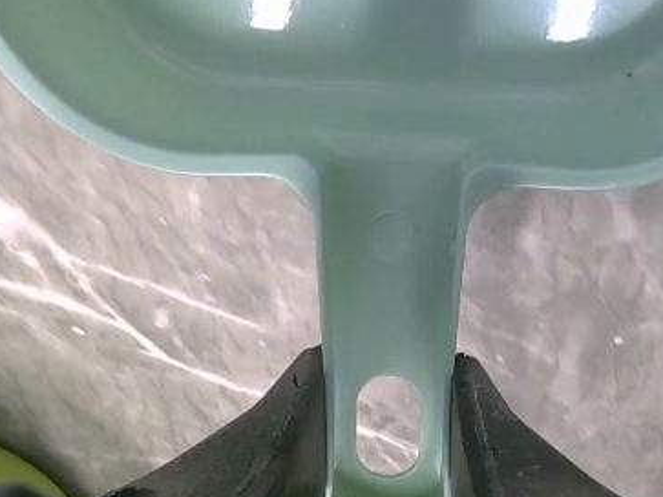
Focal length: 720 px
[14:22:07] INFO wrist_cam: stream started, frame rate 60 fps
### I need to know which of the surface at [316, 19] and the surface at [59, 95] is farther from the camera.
the surface at [316, 19]

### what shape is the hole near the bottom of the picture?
a rounded oval

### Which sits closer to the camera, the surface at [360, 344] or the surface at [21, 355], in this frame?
the surface at [360, 344]

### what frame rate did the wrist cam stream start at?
the wrist cam stream started at 60 fps.

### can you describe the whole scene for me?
a glossy grey-green item with a wide, curved top and a narrow handle is held between two dark gripper fingers. behind it is a greyish, marble-look surface with pale streaks. a bit of something yellow-green peeks in at the lower left corner.

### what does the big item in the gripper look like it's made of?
it looks like it's made of smooth, shiny plastic.

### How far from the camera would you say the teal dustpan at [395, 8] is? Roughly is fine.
140 mm

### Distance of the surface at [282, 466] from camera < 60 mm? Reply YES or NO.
NO

